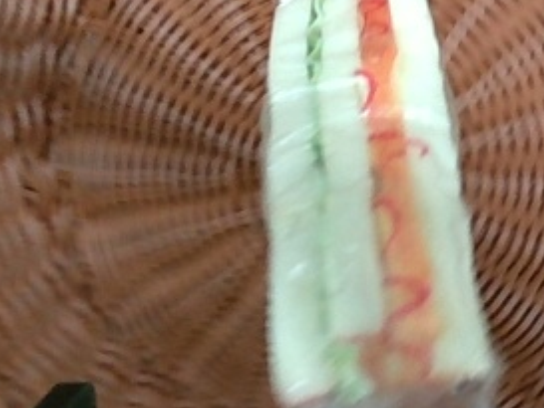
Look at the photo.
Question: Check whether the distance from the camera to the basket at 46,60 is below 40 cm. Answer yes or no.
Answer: yes

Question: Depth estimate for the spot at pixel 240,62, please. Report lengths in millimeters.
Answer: roughly 280 mm

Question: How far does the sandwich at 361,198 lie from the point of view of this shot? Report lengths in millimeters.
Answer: roughly 179 mm

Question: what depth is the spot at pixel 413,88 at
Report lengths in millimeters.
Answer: roughly 192 mm

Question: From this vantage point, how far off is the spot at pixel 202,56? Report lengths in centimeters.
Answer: roughly 28.2 cm

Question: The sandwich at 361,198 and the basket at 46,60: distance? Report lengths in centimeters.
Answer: roughly 15.6 cm

